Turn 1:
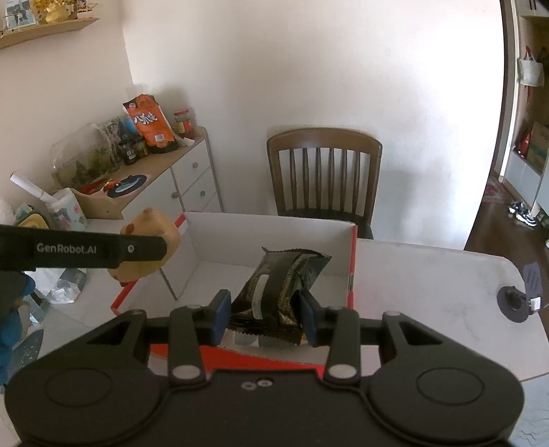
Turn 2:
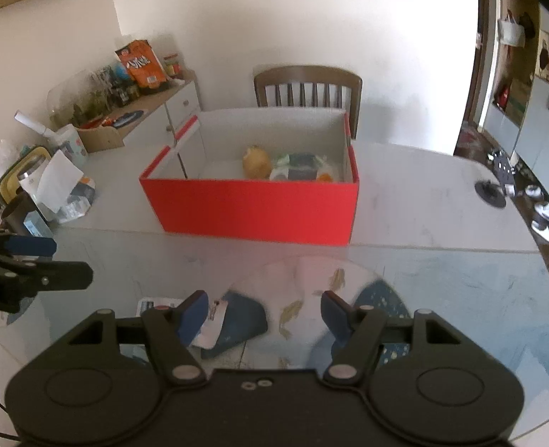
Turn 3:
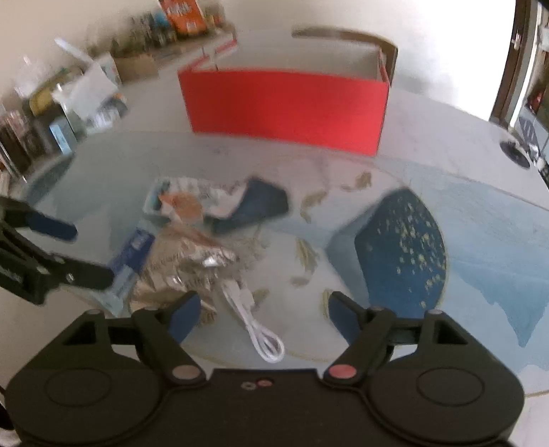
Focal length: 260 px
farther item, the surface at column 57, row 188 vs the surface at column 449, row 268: surface at column 57, row 188
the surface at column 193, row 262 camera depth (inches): 7.8
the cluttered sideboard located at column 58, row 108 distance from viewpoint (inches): 15.3
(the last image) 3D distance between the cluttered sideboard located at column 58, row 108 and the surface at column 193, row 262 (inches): 20.8
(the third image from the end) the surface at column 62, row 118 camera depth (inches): 26.3
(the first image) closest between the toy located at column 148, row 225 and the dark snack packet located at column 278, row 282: dark snack packet
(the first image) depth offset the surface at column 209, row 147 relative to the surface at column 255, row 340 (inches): 32.1
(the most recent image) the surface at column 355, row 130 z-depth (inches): 12.2
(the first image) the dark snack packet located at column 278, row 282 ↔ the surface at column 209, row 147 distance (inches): 44.4
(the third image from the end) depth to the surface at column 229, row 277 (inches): 17.5
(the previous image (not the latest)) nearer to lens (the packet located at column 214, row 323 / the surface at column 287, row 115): packet located at column 214, row 323
